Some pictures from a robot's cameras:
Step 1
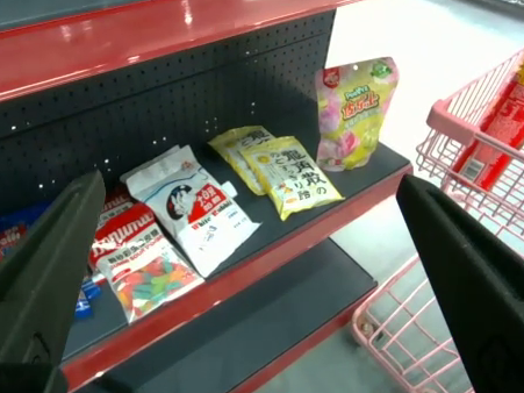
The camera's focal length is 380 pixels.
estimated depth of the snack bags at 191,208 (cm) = 62.4
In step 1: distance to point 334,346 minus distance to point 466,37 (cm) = -188.7
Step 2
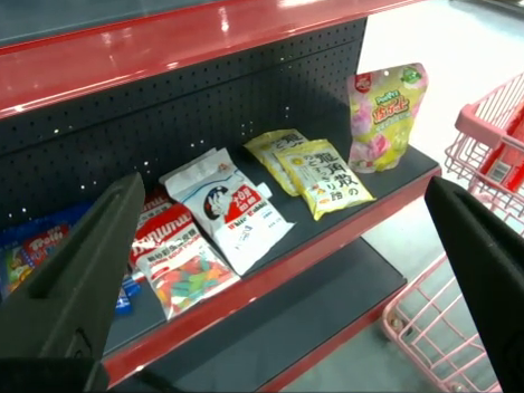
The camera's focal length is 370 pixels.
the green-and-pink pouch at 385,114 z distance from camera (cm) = 69.6
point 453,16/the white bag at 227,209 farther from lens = point 453,16
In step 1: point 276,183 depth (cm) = 70.5
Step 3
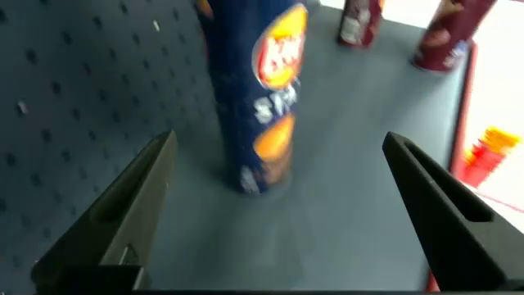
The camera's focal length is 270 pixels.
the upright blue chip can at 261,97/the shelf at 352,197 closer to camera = upright blue chip can
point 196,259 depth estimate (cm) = 24.0
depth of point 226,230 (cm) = 25.7
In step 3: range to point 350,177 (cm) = 28.7
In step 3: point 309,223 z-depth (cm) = 25.7
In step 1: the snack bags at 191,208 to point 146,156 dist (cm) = 17.8
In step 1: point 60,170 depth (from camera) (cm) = 62.6
